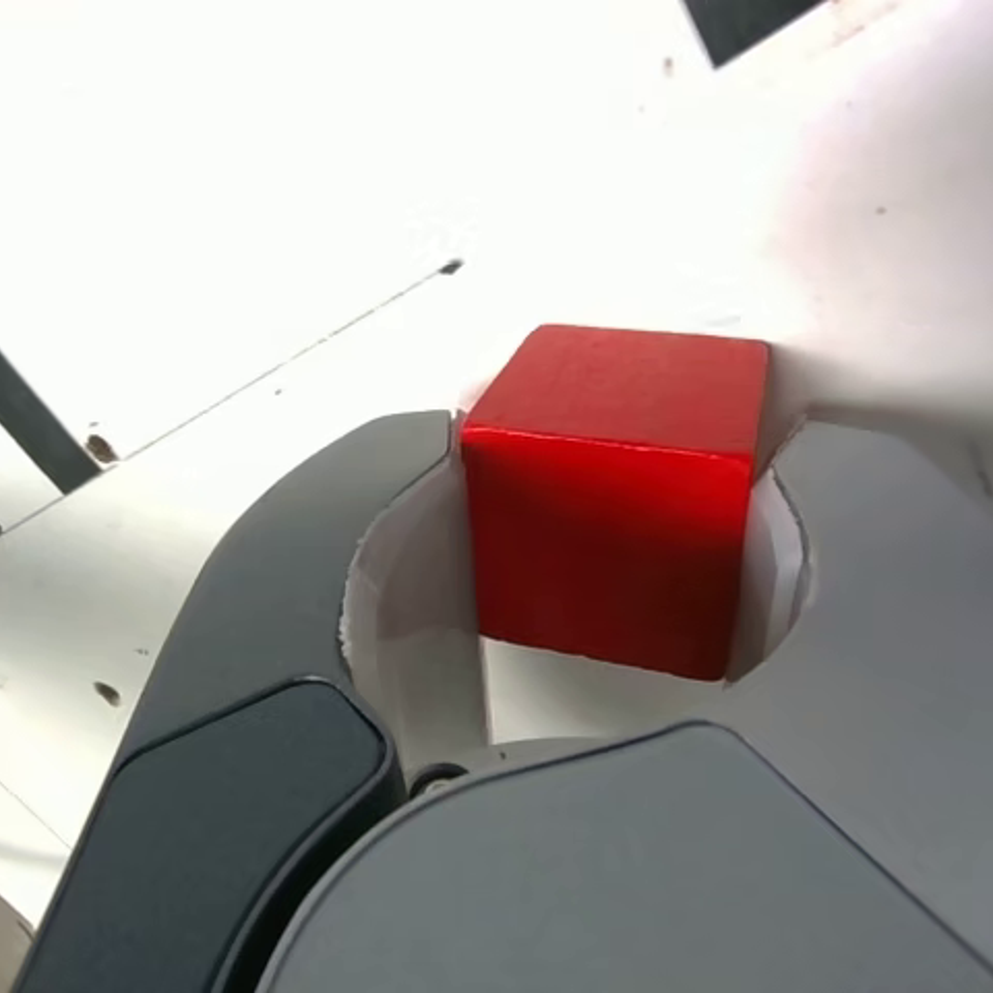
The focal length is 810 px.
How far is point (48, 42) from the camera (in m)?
0.148
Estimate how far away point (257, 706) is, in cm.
7.2
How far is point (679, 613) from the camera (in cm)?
11.3
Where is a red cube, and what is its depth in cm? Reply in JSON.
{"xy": [611, 439], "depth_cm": 10.5}
